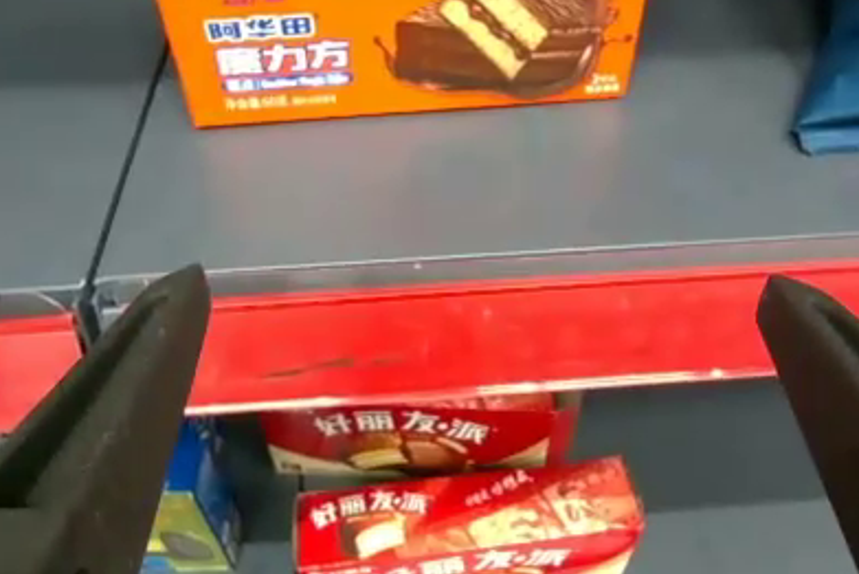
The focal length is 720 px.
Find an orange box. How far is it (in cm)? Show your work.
Pixel: (396, 7)
Edges: (165, 24), (640, 24)
Size in the image = 640 - 165 = 475 px
Real size ≈ 17.8 cm
Distance from the camera = focal length * real size / size in the image = 720 * 17.8 / 475 = 27.0 cm
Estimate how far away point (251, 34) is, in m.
0.26
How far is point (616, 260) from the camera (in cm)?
24.5
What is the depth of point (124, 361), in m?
0.10
